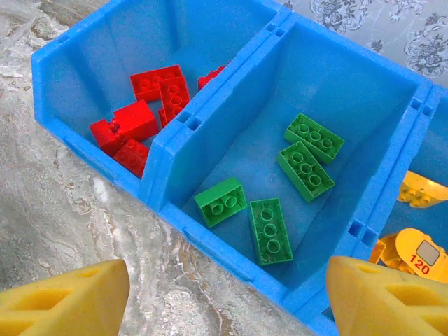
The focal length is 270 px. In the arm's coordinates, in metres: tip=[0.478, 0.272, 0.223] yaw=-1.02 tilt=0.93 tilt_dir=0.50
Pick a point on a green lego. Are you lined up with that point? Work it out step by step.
Green lego: pixel (271, 239)
Going straight down, the gripper lands at: (214, 297)
Offset right in the image ≈ 0.055 m
Offset up in the image ≈ 0.050 m
Image right, in the arm's axes = (cos(yaw), sin(yaw)) = (cos(-1.02), sin(-1.02)) = (0.523, -0.852)
Image up, in the arm's axes = (-sin(yaw), cos(yaw)) = (0.852, 0.523)
Move = offset right × image right + offset up × image up = 0.055 × (0.523, -0.852) + 0.050 × (0.852, 0.523) = (0.071, -0.021) m
Target = tip + move = (0.478, 0.272) + (0.071, -0.021) = (0.549, 0.251) m
Length of the move = √(0.071² + (-0.021)²) = 0.074 m
Lined up (within 0.02 m)? 0.074 ≥ 0.02, so no
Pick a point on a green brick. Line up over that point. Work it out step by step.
Green brick: pixel (296, 160)
Going straight down, the gripper lands at: (214, 297)
Offset right in the image ≈ 0.095 m
Offset up in the image ≈ 0.143 m
Image right, in the arm's axes = (cos(yaw), sin(yaw)) = (cos(-1.02), sin(-1.02)) = (0.523, -0.852)
Image up, in the arm's axes = (-sin(yaw), cos(yaw)) = (0.852, 0.523)
Move = offset right × image right + offset up × image up = 0.095 × (0.523, -0.852) + 0.143 × (0.852, 0.523) = (0.172, -0.006) m
Target = tip + move = (0.478, 0.272) + (0.172, -0.006) = (0.650, 0.266) m
Length of the move = √(0.172² + (-0.006)²) = 0.172 m
Lined up before moving (within 0.02 m)? 0.172 ≥ 0.02, so no
